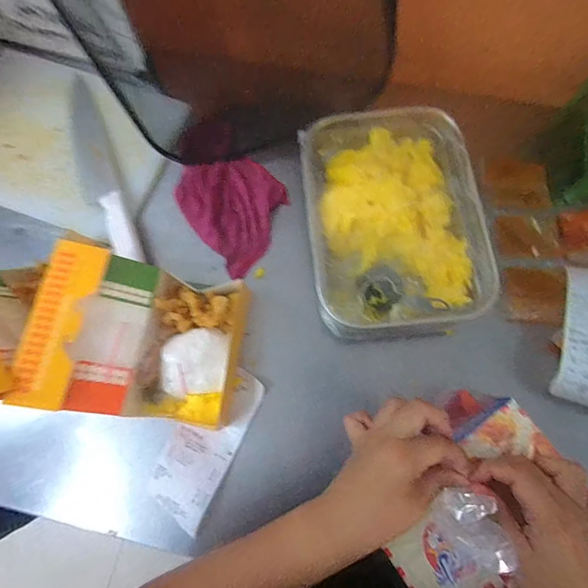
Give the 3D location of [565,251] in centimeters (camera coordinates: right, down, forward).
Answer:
(35.4, -5.6, 45.6)

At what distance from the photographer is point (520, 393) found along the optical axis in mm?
466

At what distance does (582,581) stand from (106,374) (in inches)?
17.36

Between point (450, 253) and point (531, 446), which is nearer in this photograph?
point (531, 446)

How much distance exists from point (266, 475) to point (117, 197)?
0.415 metres

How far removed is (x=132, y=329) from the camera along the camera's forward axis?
0.405 meters

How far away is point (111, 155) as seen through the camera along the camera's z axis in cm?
50.9

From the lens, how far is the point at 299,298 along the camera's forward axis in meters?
0.474

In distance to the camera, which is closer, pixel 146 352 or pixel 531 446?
pixel 531 446

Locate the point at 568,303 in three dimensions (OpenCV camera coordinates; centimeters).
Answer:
(32.1, 1.1, 40.8)

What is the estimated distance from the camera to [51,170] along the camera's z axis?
20.09 inches

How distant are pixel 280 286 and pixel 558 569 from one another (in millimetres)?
370

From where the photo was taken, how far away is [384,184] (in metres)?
0.446

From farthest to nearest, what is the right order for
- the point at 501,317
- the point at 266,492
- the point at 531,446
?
the point at 501,317 → the point at 266,492 → the point at 531,446

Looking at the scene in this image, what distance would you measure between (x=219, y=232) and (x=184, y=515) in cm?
35.1

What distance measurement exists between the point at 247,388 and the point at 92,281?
8.59 inches

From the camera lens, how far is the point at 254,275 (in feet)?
1.565

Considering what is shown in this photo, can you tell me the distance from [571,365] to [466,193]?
23.2cm

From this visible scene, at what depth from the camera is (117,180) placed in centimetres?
49.8

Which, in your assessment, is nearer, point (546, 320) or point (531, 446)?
point (531, 446)

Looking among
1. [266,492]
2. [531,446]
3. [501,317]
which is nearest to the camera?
[531,446]

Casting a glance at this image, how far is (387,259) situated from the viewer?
469mm

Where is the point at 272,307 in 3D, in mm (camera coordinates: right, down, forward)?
(-29, 19, 469)
